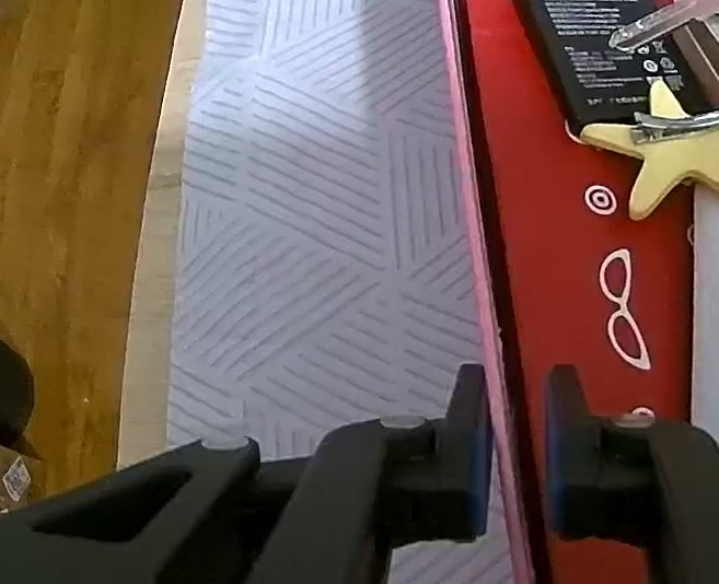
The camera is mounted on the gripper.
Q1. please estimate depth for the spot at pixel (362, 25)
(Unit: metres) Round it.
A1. 0.30 metres from the camera.

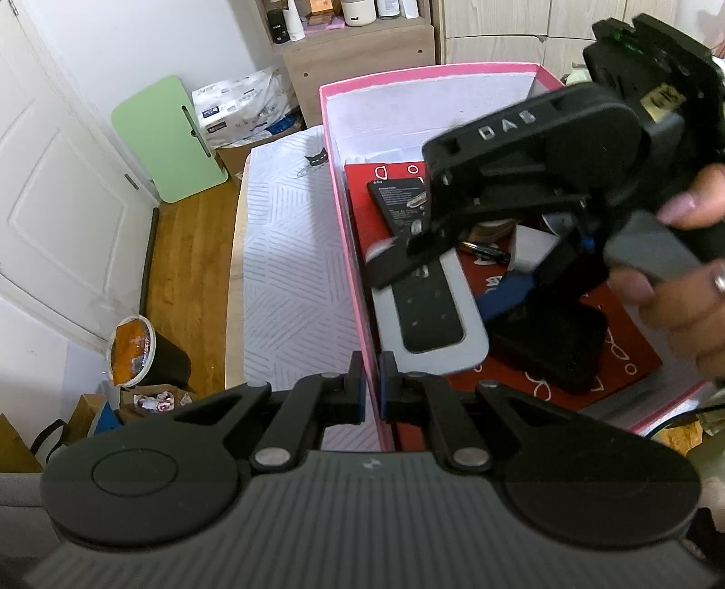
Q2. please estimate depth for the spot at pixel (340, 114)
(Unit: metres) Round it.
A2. 0.26 metres from the camera.

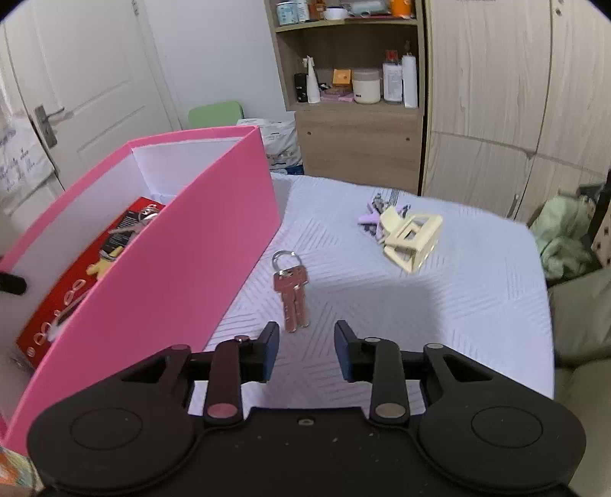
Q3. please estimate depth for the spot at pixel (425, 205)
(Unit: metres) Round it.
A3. 0.29 metres from the camera.

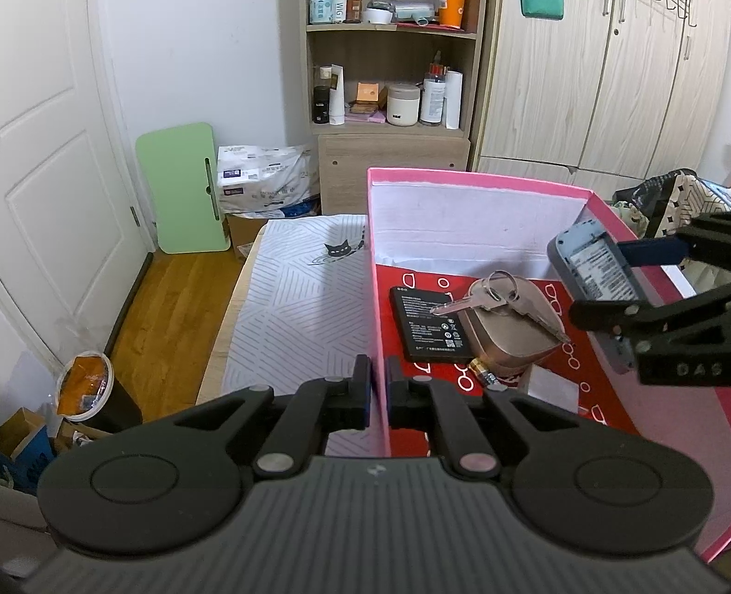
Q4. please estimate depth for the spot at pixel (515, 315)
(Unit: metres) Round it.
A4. 0.23 metres from the camera.

